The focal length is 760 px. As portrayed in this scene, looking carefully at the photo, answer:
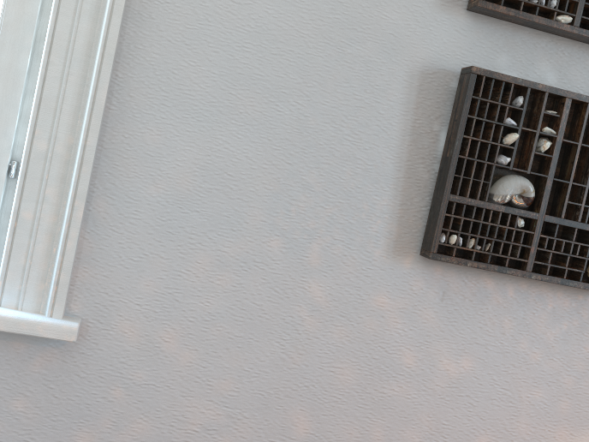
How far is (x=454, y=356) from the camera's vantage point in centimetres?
169

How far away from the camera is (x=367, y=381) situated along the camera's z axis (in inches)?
64.9

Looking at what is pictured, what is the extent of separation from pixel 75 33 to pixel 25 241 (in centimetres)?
41

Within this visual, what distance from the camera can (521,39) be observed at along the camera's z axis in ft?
5.50

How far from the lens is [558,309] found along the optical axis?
5.68ft

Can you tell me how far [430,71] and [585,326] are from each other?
2.27 ft

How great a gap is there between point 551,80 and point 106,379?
3.80 feet

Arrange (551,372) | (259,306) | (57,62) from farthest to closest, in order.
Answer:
(551,372)
(259,306)
(57,62)

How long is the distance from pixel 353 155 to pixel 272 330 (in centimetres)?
41

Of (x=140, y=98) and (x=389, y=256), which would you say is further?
(x=389, y=256)

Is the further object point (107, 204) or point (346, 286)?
point (346, 286)

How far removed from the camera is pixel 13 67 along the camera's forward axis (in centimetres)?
150

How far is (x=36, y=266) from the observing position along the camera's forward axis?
1.48 meters

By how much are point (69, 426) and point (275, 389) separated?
0.42 meters

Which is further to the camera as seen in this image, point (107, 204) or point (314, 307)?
point (314, 307)

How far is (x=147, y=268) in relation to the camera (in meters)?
1.54

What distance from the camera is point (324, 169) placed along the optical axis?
5.26ft

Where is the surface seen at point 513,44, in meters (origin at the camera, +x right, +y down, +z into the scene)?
(0.48, -0.39, 1.67)

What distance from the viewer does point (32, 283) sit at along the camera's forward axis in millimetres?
1479

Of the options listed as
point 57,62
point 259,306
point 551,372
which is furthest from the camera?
point 551,372

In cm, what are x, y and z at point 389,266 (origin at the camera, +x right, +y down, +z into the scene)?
(21, 10, 164)

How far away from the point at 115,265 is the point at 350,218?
0.50 meters

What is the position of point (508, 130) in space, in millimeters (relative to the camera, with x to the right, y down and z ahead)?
(469, -197, 1650)
